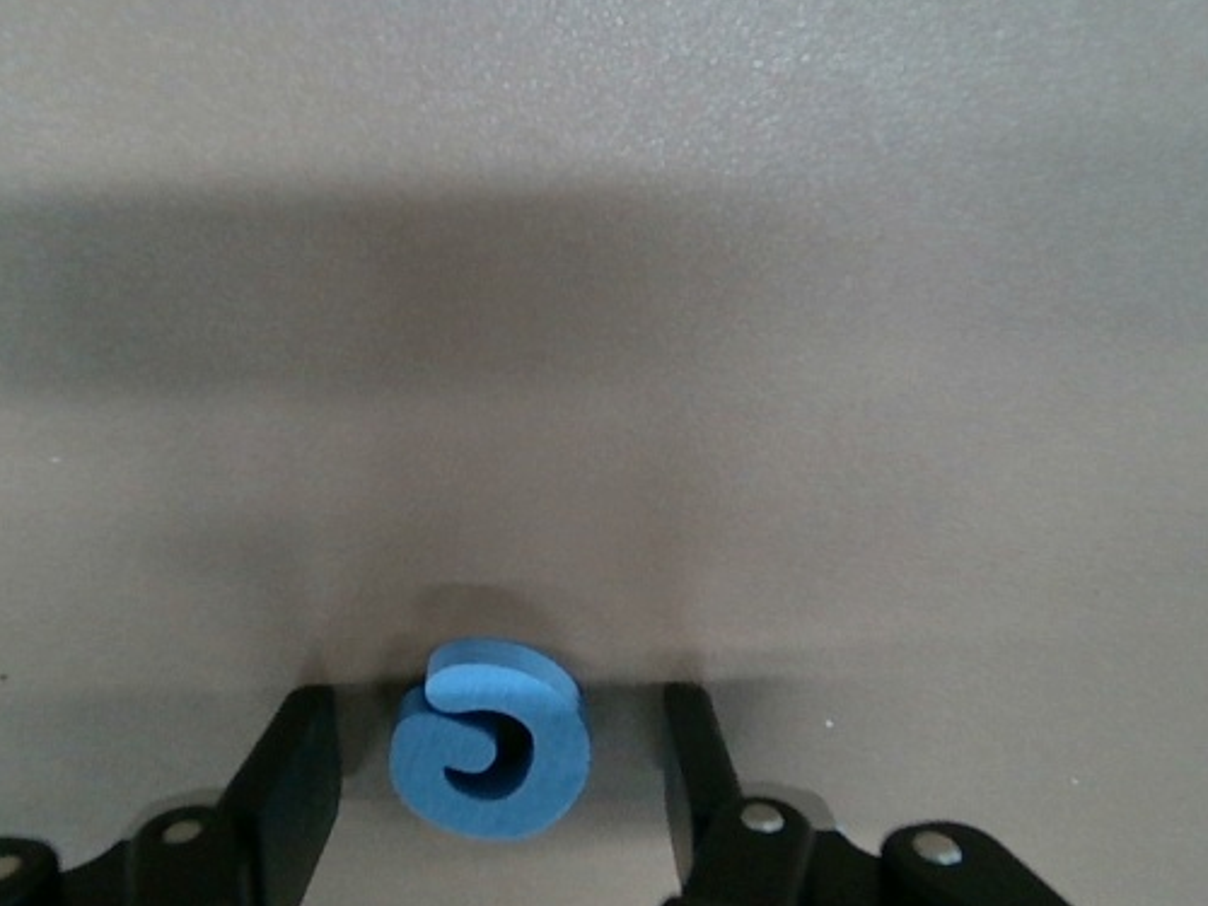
How wide is the blue letter at column 486, row 740, for grasping purposes in metres?
Answer:
0.031 m
